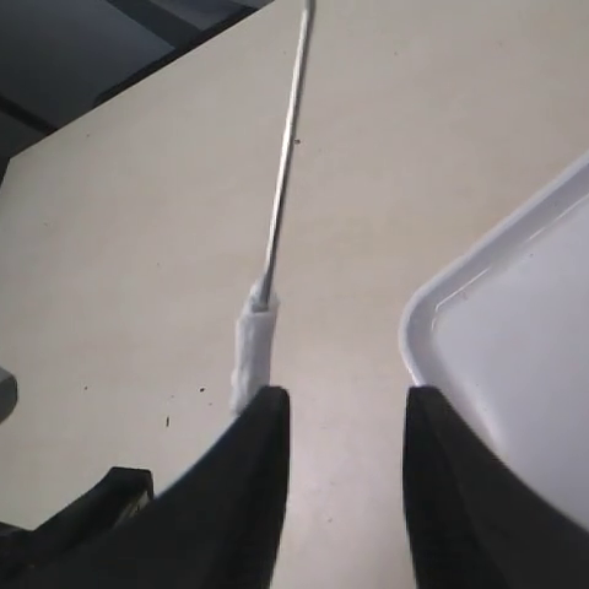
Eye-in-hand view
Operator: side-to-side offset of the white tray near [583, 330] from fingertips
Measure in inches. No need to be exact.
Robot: Right 4 in
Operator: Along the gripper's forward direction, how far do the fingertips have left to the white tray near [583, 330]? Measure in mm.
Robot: 159 mm
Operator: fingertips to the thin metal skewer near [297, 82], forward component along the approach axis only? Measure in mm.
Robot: 436 mm
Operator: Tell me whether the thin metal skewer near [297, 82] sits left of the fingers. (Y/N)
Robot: Y
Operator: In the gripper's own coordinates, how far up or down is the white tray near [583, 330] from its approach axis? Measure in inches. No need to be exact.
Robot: Down 2 in
